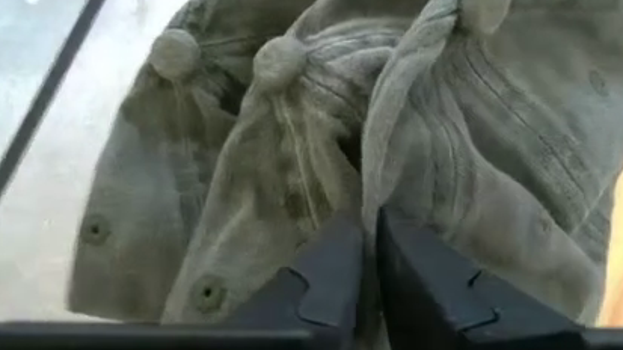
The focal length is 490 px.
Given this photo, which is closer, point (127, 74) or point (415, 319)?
point (415, 319)

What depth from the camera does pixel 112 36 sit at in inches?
61.79

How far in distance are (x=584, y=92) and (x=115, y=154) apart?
0.139m

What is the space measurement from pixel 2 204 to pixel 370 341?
170.2cm

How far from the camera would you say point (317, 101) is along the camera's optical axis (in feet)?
0.396

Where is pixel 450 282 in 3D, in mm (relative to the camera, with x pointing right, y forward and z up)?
(21, 73, -16)

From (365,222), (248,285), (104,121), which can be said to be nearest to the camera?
(365,222)

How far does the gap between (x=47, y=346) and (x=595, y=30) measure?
0.478ft

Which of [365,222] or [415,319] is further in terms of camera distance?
[365,222]

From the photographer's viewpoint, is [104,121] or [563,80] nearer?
[563,80]

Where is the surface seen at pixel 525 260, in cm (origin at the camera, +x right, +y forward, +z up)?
(5.1, 11.6, -2.0)

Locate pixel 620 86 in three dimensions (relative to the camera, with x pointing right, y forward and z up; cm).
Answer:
(8.7, 13.3, 2.5)

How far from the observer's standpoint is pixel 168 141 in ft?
0.501

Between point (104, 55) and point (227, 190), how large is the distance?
1.609 m

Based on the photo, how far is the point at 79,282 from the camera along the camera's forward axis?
0.515 feet

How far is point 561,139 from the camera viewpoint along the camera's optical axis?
12.5 centimetres

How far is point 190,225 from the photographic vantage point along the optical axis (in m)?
0.149

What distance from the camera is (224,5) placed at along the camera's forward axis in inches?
5.93

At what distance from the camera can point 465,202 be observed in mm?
111

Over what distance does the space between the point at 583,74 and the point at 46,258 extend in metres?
1.544

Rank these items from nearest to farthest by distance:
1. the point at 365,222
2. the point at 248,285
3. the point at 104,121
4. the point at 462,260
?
the point at 462,260
the point at 365,222
the point at 248,285
the point at 104,121

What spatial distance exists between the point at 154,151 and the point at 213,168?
2.0cm

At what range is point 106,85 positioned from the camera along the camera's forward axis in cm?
152.1
